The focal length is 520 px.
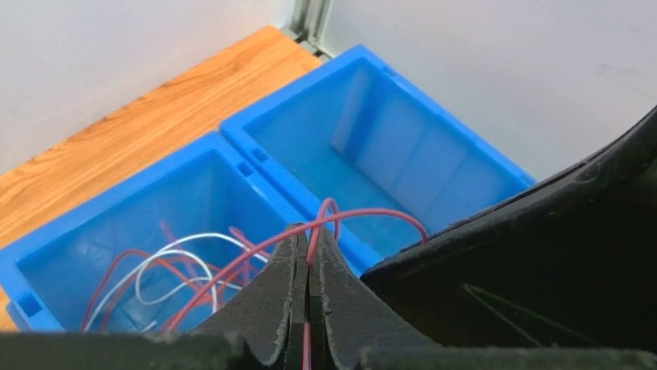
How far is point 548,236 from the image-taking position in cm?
9.7

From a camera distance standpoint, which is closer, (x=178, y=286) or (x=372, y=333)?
(x=372, y=333)

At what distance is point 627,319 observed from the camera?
93mm

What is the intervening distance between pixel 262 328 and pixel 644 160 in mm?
63

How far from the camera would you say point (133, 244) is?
13.09 inches

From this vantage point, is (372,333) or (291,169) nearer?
(372,333)

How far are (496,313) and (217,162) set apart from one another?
0.254 meters

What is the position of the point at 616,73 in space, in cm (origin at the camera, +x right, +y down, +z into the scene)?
(25.2, -9.8, 46.2)

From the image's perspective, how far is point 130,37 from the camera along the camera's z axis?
42.7 cm

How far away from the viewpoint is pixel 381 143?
0.459 metres

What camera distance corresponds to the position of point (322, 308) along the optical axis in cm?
8.8

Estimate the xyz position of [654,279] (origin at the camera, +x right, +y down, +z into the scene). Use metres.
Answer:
(0.054, 0.016, 0.087)

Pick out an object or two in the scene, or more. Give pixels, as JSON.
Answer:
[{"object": "thin red cable", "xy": [369, 211]}]

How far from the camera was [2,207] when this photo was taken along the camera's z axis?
1.292 ft

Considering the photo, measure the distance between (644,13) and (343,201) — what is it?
289mm

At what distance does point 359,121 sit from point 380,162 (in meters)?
0.043

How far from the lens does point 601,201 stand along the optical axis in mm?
88

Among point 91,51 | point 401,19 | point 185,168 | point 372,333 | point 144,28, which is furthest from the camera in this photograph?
point 401,19
